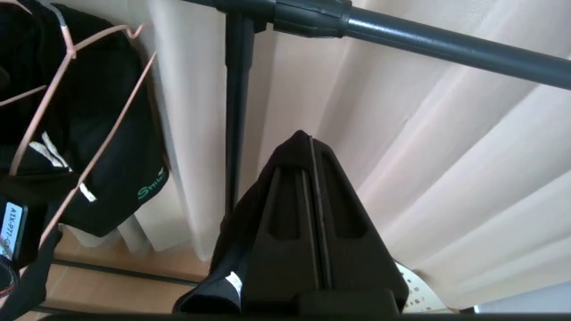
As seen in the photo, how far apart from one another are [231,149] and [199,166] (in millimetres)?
416

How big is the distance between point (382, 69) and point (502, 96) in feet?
0.632

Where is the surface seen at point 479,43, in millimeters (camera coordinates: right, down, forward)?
(140, -85, 206)

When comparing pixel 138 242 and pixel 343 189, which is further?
pixel 138 242

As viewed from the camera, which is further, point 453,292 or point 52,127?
point 453,292

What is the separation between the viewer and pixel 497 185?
626 mm

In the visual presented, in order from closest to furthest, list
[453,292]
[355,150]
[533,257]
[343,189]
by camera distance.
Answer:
[343,189] → [355,150] → [533,257] → [453,292]

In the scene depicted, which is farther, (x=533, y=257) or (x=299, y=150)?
(x=533, y=257)

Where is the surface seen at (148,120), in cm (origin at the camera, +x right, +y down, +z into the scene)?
(-25.5, -7.7, 54.9)

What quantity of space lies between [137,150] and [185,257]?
84.6 cm

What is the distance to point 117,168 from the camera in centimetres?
54.4

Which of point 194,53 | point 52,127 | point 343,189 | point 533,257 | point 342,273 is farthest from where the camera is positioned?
point 533,257

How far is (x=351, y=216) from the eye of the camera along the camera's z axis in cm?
9.4

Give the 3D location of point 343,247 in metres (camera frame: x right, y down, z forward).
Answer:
(0.017, 0.024, 0.081)

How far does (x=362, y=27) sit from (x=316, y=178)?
14.6 cm

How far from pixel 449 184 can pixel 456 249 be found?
1.142 ft

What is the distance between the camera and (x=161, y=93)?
51.7 centimetres

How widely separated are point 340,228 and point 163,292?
1.294 m

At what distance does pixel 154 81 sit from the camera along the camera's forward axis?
49.7 cm

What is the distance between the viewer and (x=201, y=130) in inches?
24.89

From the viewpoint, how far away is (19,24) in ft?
1.130

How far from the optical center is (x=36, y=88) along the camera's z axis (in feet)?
1.265

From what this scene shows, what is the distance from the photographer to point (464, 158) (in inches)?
22.65
